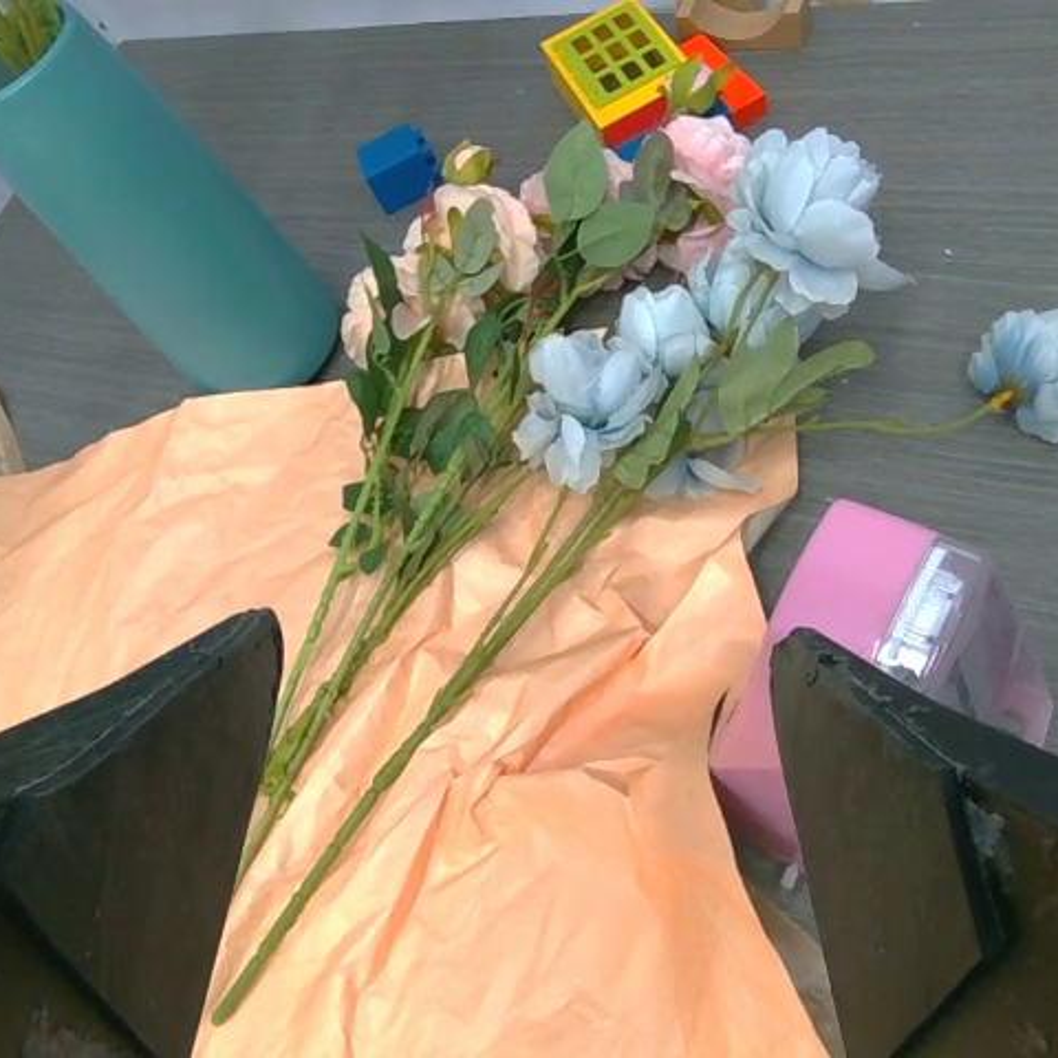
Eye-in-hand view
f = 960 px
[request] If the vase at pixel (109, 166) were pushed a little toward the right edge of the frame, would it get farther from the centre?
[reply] no
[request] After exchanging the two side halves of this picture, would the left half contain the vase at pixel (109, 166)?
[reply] no
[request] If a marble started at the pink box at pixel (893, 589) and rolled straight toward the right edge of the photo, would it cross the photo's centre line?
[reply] no
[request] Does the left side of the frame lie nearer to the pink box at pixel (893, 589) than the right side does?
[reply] no
